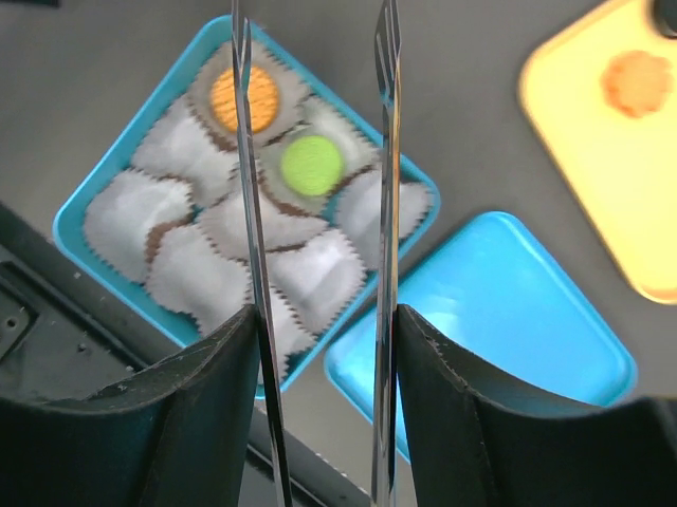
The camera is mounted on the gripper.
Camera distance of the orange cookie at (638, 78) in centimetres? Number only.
30.1

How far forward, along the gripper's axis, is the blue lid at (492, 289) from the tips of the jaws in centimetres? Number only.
10.6

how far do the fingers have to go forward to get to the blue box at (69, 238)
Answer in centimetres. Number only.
9.9

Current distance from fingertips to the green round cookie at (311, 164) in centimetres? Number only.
16.4

